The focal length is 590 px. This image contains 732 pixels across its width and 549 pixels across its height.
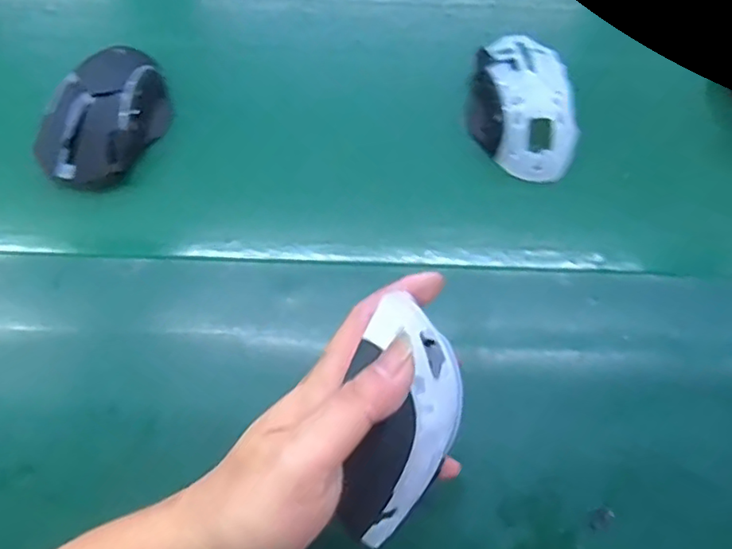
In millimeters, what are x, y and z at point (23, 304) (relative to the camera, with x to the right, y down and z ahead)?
(-218, 19, 374)

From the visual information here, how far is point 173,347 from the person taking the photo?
37.7cm

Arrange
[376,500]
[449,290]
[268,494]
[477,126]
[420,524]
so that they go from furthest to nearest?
[477,126] > [449,290] > [420,524] > [376,500] > [268,494]

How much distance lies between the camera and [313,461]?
0.738 ft

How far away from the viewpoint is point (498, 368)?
0.375 metres

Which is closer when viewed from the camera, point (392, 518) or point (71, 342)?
point (392, 518)

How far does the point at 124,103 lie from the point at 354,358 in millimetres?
264

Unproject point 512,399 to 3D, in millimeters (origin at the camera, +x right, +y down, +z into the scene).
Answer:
(92, 79, 369)

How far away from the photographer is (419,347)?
0.860ft

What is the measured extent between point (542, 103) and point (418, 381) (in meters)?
0.248

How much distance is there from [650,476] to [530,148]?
0.752 ft

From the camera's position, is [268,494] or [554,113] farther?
[554,113]

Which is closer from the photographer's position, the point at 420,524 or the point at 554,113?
the point at 420,524

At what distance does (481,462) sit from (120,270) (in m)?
0.261

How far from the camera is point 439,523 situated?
13.75 inches

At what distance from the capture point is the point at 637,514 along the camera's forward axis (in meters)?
0.349

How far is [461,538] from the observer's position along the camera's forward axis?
346mm

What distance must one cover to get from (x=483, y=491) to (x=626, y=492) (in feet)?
0.283

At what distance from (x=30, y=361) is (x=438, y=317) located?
258 mm

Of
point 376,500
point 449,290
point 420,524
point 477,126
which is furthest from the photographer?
point 477,126

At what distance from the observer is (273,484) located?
225 mm

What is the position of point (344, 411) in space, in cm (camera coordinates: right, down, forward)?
(-0.9, 5.4, 23.1)

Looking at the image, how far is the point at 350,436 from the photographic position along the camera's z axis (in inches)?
9.07
